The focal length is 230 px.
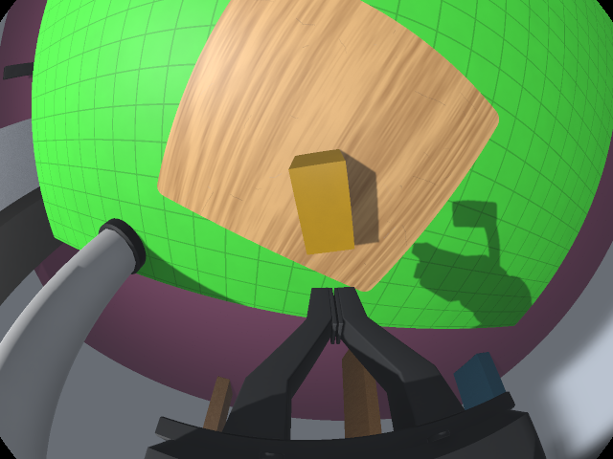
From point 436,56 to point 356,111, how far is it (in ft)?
0.333

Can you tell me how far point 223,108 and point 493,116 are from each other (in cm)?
27.9

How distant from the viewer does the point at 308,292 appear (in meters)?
0.293

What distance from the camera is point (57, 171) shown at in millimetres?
215

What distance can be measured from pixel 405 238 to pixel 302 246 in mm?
119

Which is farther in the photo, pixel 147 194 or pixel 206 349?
pixel 206 349

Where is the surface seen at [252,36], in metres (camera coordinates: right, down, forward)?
(-0.048, -0.173, 0.152)

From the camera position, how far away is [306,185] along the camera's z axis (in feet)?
0.553

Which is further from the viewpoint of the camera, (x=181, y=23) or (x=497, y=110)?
(x=497, y=110)

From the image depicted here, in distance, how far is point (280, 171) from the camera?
0.217 meters

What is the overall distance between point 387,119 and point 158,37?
0.823 ft

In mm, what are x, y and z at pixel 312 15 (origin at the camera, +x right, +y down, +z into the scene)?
(5, -188, 140)

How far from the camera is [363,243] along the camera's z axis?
25.2 centimetres

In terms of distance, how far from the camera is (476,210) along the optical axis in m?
0.223

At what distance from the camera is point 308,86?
0.176 metres

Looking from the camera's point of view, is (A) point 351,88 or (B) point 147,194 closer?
(A) point 351,88

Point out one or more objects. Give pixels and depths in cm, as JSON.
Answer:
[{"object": "block", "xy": [323, 201], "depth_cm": 17.4}]

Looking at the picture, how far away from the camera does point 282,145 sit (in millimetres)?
204
